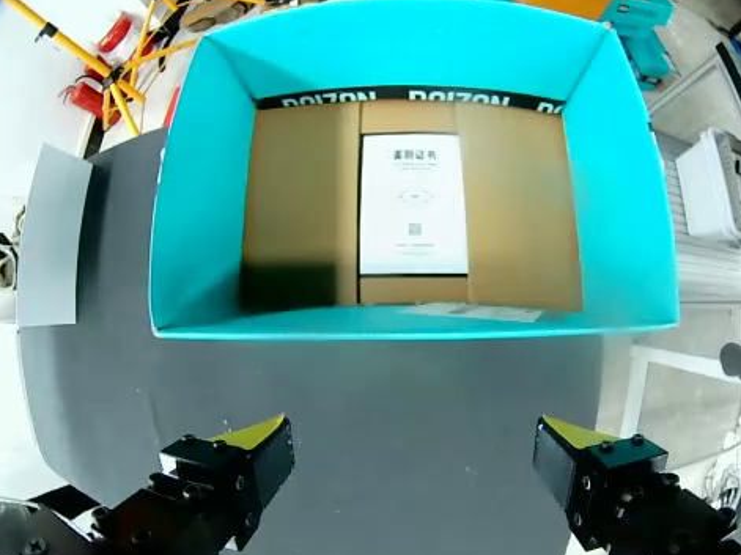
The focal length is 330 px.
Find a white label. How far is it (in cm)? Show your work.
Position in the image: (412, 202)
Edges: (361, 205), (464, 205)
Span in the image = 464 - 361 = 103 px
Physical span ≈ 11.2 cm
Depth = focal length * physical span / span in the image = 330 * 11.2 / 103 = 35.9 cm
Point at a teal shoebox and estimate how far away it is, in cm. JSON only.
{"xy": [417, 30], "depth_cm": 23.1}
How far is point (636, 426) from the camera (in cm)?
41.6
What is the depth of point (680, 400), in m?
0.46
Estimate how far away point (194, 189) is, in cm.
23.7
